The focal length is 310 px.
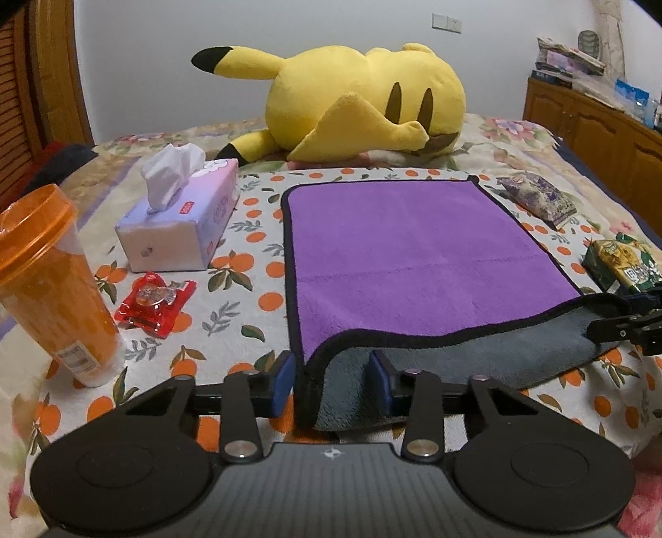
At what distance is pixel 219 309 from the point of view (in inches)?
9.19

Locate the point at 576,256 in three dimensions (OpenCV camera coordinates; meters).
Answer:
(0.304, -0.020, 0.294)

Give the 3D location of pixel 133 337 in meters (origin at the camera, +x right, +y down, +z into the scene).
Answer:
(-0.159, 0.052, 0.206)

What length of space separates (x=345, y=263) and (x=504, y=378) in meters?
0.162

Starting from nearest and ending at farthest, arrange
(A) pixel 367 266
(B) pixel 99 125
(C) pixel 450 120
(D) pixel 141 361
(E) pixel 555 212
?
(D) pixel 141 361, (A) pixel 367 266, (E) pixel 555 212, (C) pixel 450 120, (B) pixel 99 125

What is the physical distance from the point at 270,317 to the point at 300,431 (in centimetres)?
9.3

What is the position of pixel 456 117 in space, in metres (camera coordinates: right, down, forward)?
(0.232, -0.286, 0.493)

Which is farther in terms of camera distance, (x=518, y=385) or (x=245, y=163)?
(x=245, y=163)

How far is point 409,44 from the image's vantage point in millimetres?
506

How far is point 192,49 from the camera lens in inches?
43.59

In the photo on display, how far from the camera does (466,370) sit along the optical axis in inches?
6.62

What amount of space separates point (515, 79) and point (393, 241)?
5.936 ft

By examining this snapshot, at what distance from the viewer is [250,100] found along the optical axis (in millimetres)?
1346

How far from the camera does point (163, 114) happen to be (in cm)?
129.4

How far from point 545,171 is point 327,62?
54.3 centimetres

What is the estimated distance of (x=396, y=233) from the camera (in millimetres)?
312

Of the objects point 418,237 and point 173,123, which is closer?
point 418,237

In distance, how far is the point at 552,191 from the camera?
379mm

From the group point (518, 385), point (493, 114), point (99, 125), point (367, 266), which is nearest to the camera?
point (518, 385)

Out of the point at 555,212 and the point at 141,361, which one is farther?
the point at 555,212

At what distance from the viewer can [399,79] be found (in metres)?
0.465

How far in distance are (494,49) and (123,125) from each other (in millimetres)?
2072

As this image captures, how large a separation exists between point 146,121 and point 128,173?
1150 millimetres
